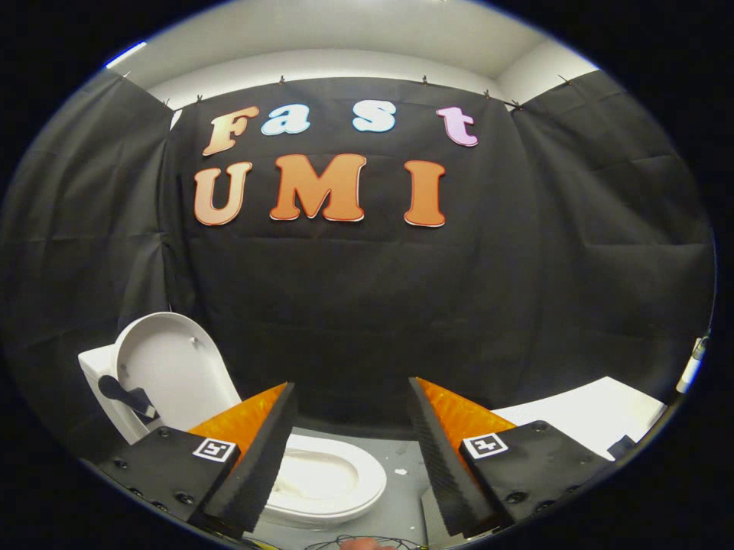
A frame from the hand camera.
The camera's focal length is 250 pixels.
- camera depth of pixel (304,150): 40.3 inches
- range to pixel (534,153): 36.8 inches
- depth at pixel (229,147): 40.2 inches
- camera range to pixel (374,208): 41.5 inches
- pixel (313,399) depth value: 47.1 inches
